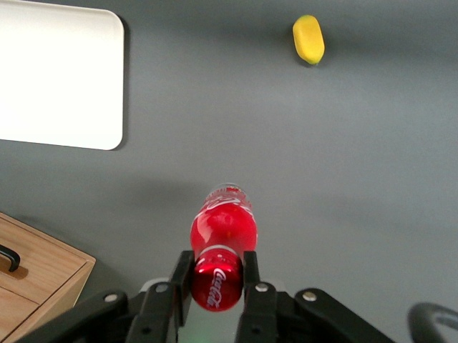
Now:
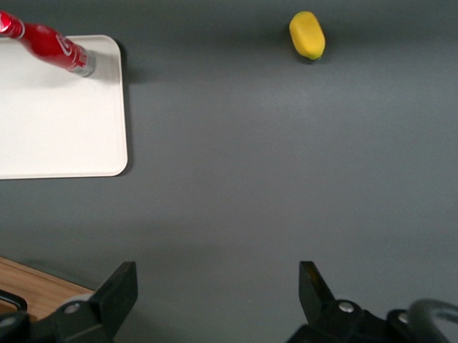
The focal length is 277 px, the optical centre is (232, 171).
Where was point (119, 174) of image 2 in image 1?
[113, 148]
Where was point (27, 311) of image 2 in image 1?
[20, 264]
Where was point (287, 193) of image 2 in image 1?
[268, 187]
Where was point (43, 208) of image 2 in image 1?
[39, 171]
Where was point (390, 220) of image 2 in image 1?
[358, 223]
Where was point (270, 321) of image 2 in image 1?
hidden
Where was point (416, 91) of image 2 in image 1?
[404, 108]
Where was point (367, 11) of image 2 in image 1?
[372, 22]
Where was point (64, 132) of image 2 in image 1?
[63, 102]
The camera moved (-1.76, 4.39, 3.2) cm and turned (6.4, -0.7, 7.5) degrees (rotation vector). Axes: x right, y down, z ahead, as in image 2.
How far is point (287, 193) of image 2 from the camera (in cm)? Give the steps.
Match in image 1: (268, 187)
Lens distortion: small
Corrected for the turn = (268, 187) rotated by (-6.4, 0.7, -7.5) degrees = (276, 213)
Parallax in y = 213 − 193 = 20 px
Pixels from centre = 213 − 171 = 42 px
Depth = (focal length × move down − pixels from centre × move ahead) / parallax = (277 × 4.39 − 42 × 3.2) / 20 = (1216.03 − 134.4) / 20 = 1081.63 / 20 = 54.1 cm
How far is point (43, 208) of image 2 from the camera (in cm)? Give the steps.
Match in image 1: (39, 171)
Lens distortion: small
Corrected for the turn = (39, 171) rotated by (-6.4, 0.7, -7.5) degrees = (46, 227)
Parallax in y = 227 − 208 = 19 px
Pixels from centre = 227 − 171 = 56 px
Depth = (focal length × move down − pixels from centre × move ahead) / parallax = (277 × 4.39 − 56 × 3.2) / 19 = (1216.03 − 179.2) / 19 = 1036.83 / 19 = 54.6 cm
